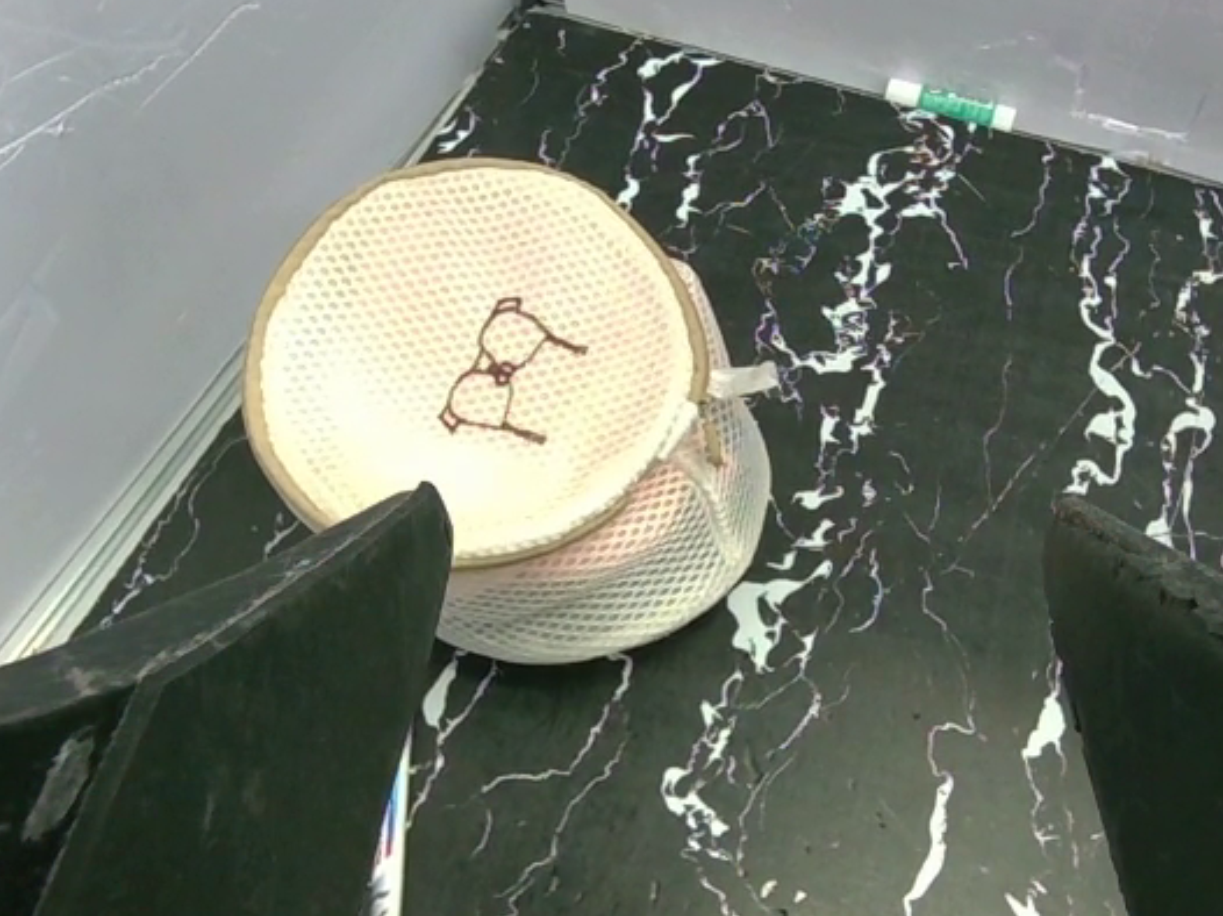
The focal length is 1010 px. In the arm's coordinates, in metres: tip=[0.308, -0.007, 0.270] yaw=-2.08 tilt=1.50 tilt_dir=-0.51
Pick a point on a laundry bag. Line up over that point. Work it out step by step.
Laundry bag: pixel (487, 356)
Where the gripper would land: (693, 877)
Error right in the image ≈ -0.083 m
Error up in the image ≈ 0.153 m
Image right, in the arm's axes = (cos(yaw), sin(yaw)) = (cos(-2.08), sin(-2.08)) = (-0.487, -0.873)
Image up, in the arm's axes = (-sin(yaw), cos(yaw)) = (0.873, -0.487)
Move = error right × image right + error up × image up = -0.083 × (-0.487, -0.873) + 0.153 × (0.873, -0.487) = (0.174, -0.002) m
Target = tip + move = (0.308, -0.007) + (0.174, -0.002) = (0.482, -0.009) m
Distance to move = √(0.174² + (-0.002)²) = 0.174 m
Lined up already (within 0.02 m)? 0.174 ≥ 0.02, so no
